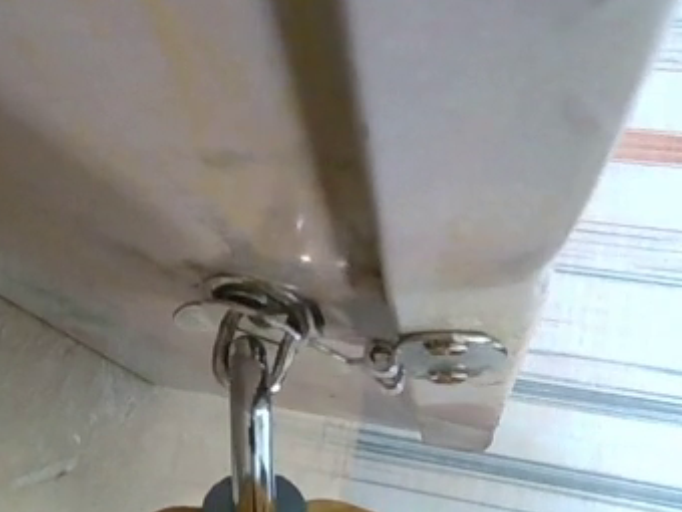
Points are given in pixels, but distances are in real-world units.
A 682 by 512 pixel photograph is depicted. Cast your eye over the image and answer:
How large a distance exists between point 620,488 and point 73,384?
0.625 m

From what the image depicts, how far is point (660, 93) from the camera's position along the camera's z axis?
732mm

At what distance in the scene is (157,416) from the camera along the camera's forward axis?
20.8 centimetres

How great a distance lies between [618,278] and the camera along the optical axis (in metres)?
0.713

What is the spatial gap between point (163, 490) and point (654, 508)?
1.879ft

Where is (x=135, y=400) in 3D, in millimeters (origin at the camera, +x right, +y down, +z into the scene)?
(-52, 36, 192)

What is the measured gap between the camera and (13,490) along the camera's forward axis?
14.0cm

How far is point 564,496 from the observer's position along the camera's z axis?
69.1 centimetres

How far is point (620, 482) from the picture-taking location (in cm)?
68.7

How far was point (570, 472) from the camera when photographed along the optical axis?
693mm

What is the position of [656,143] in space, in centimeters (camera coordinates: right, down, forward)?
(27.6, -9.9, 72.6)

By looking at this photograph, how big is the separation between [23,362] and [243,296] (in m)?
0.076

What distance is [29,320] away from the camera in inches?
5.46

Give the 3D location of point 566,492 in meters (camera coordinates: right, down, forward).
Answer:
(0.189, 0.201, 0.691)

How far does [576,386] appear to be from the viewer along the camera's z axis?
27.69 inches

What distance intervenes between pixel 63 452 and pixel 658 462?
0.632 meters
